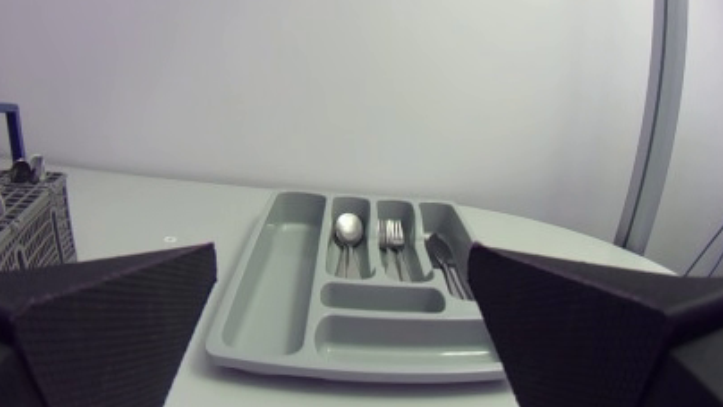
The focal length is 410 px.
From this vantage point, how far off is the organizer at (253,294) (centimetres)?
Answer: 44 cm
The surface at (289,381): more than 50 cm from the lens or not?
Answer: No
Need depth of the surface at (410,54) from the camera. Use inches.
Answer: 29 in
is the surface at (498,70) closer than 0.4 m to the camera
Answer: No
